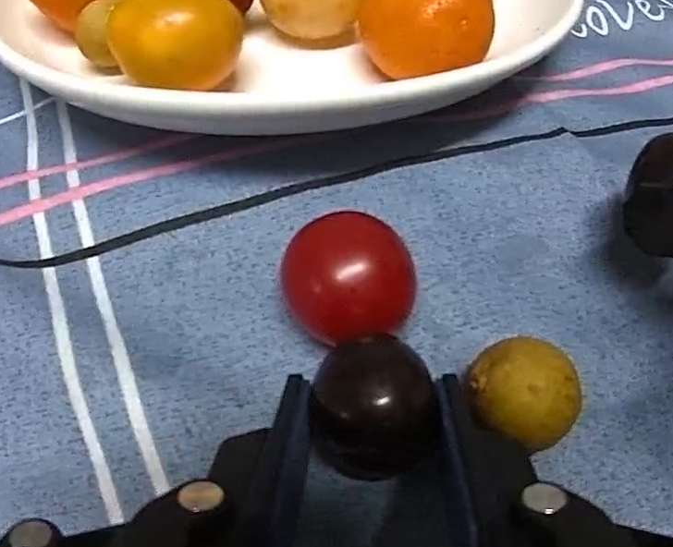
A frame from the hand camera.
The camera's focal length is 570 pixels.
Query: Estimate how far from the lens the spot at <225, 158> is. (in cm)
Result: around 16.6 centimetres
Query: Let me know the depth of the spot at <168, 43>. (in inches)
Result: around 5.8 inches
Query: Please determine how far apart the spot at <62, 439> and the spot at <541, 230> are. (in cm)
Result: around 14.2 centimetres
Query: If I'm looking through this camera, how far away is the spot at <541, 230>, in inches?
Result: around 6.3 inches
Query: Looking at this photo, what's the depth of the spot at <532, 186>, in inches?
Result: around 6.5 inches
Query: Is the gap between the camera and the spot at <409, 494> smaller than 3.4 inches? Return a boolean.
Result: false
